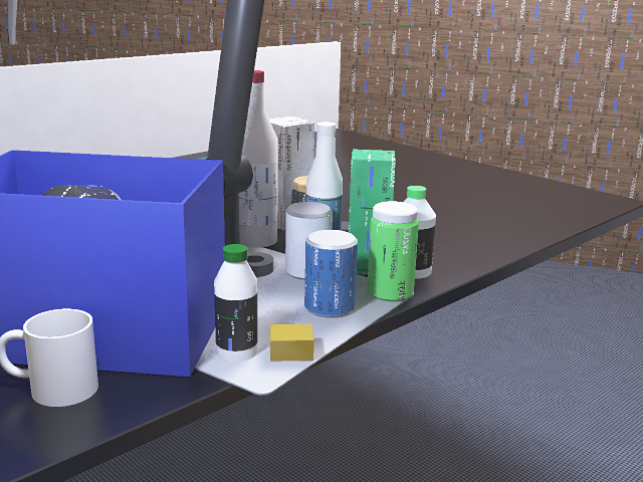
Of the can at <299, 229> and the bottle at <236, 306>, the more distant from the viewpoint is the can.
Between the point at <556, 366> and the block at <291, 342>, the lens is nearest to the block at <291, 342>.
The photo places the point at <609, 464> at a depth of 2035 millimeters.
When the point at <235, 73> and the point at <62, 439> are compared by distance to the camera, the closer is the point at <62, 439>.
